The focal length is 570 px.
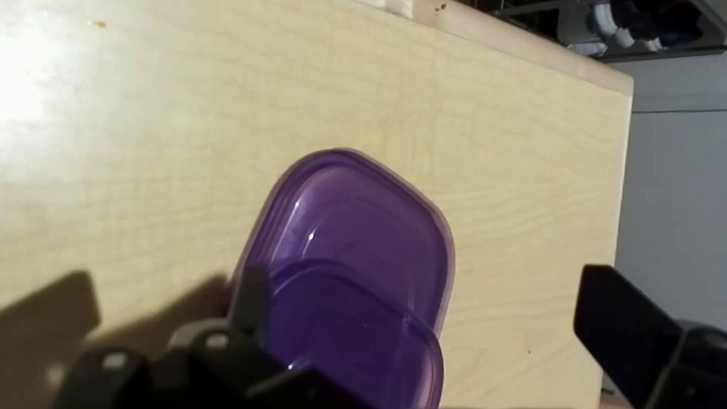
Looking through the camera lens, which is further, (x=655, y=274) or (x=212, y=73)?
(x=655, y=274)

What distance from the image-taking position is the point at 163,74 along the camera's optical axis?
20.9 centimetres

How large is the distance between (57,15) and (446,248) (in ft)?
0.812

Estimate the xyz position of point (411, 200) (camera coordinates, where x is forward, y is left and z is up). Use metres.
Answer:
(0.324, -0.027, 0.002)

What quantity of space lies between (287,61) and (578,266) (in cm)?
38.9

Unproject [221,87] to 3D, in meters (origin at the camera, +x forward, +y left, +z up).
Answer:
(0.229, 0.058, 0.048)

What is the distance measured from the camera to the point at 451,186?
366mm

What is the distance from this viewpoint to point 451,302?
0.381m

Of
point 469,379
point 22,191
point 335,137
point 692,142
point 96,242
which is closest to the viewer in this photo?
point 22,191

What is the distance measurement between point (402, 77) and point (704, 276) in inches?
71.38

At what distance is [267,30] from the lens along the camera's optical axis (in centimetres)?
24.5

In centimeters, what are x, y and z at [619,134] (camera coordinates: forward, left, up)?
(57.4, -24.4, 6.7)

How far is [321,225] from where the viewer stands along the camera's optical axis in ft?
0.898

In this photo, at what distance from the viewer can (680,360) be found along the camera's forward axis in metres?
0.109

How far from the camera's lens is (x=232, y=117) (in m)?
0.235

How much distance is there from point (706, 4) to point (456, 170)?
4.189 feet

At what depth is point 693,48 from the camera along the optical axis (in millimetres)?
1638

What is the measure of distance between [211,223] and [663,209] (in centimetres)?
188.9

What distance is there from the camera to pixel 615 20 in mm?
1435

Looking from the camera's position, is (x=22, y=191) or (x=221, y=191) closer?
(x=22, y=191)

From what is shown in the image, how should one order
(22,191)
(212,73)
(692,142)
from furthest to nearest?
(692,142) → (212,73) → (22,191)

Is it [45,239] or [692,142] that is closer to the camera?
[45,239]
